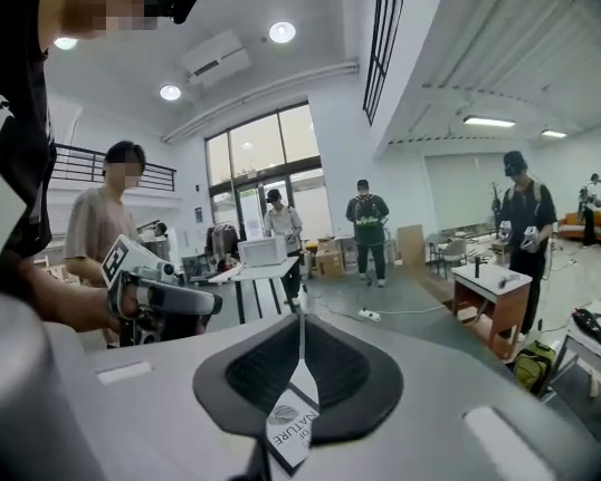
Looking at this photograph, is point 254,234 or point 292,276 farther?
point 254,234

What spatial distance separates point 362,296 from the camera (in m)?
2.298

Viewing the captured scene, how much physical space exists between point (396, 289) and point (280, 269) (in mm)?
1835

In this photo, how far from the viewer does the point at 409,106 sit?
156.5cm

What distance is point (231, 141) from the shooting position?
14.751ft

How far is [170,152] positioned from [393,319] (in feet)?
24.021

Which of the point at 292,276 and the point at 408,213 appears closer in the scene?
the point at 292,276

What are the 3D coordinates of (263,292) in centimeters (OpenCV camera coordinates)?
(-67.2, 95.1, 296.7)

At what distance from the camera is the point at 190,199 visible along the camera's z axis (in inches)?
185.94

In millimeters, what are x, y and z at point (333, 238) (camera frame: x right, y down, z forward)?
(724, -45, 3677)

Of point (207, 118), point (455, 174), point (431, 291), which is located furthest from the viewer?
point (207, 118)

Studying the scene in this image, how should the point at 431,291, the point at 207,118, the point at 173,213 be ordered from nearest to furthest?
the point at 431,291 < the point at 207,118 < the point at 173,213

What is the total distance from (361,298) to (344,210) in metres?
2.185

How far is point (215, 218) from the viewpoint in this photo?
497.0 cm

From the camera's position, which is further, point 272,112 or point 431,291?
point 272,112

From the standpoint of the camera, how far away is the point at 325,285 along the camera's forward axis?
295.2cm

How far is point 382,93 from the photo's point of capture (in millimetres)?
1833

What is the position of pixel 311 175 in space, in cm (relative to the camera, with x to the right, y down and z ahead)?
(27.1, -165.0, 411.7)

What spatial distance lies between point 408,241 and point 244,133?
5321 millimetres

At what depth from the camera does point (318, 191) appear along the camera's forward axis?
4.129m

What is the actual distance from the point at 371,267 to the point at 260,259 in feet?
7.861

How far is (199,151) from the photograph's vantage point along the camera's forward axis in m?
4.525

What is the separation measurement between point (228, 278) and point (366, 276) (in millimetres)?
2370
